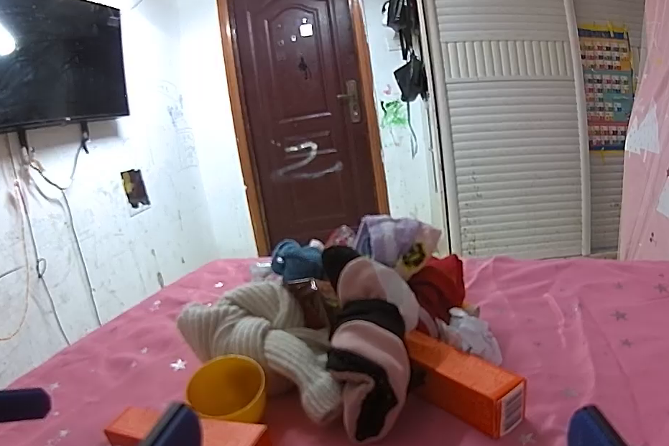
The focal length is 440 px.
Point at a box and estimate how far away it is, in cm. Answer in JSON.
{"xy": [473, 389], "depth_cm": 19.5}
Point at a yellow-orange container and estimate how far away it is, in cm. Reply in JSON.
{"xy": [225, 389], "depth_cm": 22.0}
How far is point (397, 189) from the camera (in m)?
2.74
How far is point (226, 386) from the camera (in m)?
0.22
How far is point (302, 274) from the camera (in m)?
0.28
